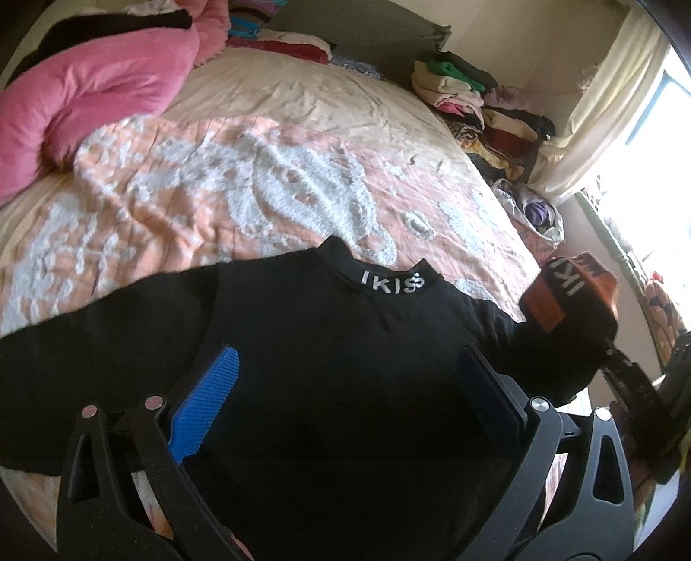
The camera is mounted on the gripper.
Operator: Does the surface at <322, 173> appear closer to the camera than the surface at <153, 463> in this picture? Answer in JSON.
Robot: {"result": false}
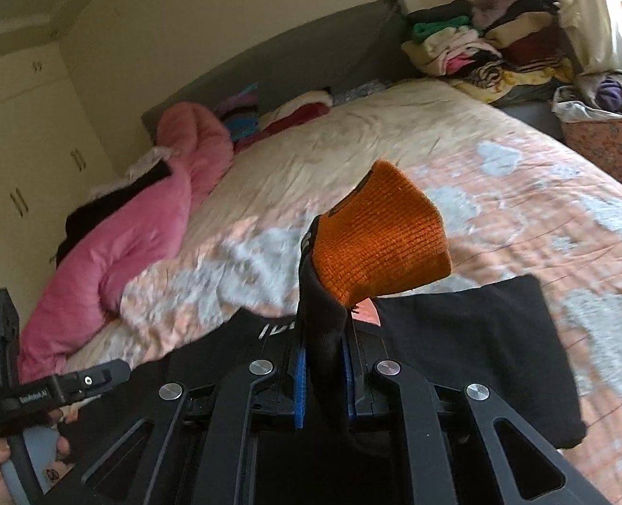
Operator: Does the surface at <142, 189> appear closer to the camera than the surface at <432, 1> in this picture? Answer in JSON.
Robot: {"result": true}
